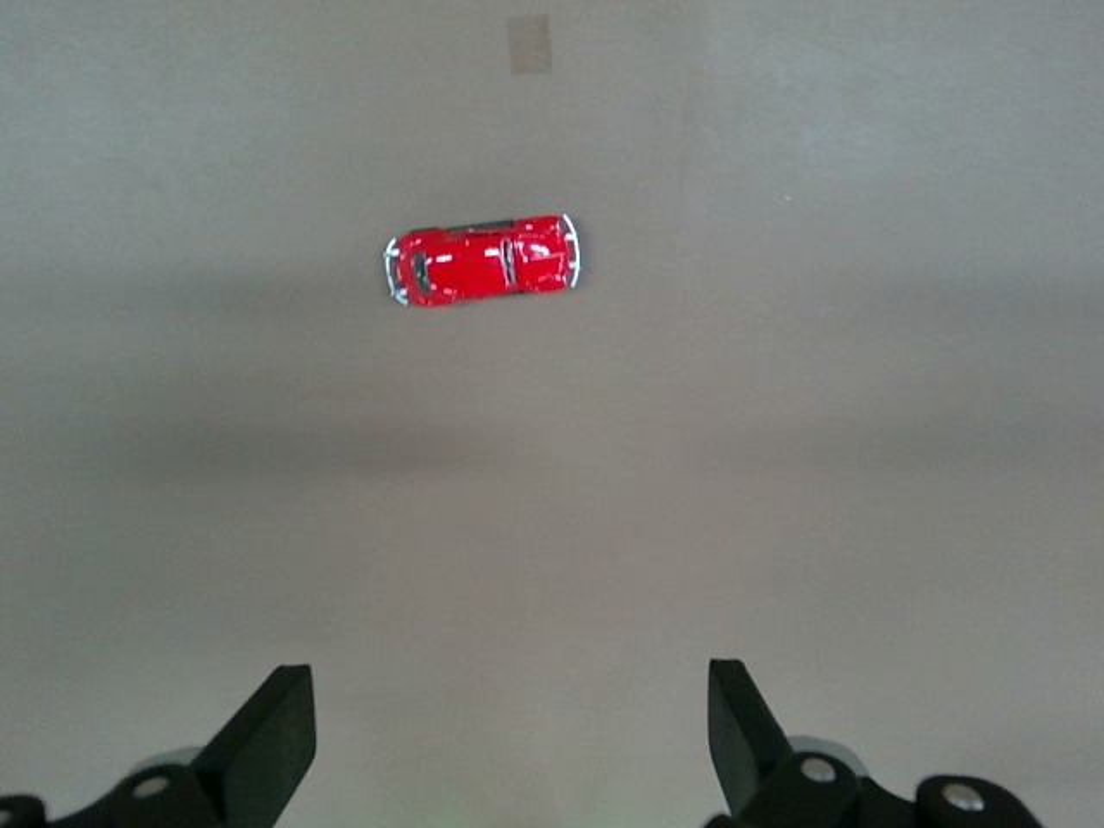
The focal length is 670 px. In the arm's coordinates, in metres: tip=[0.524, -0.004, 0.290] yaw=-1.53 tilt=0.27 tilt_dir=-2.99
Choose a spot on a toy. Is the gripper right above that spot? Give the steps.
Toy: pixel (480, 261)
Going straight down, the gripper lands at: (527, 361)
Gap right in the image ≈ -0.025 m
Gap up in the image ≈ 0.069 m
Image right, in the arm's axes = (cos(yaw), sin(yaw)) = (cos(-1.53), sin(-1.53)) = (0.041, -0.999)
Image up, in the arm's axes = (-sin(yaw), cos(yaw)) = (0.999, 0.041)
Move = gap right × image right + gap up × image up = -0.025 × (0.041, -0.999) + 0.069 × (0.999, 0.041) = (0.068, 0.028) m
New position = tip + move = (0.524, -0.004) + (0.068, 0.028) = (0.592, 0.024) m
Distance to move = √(0.068² + 0.028²) = 0.074 m
Lined up (within 0.02 m)? 0.074 ≥ 0.02, so no
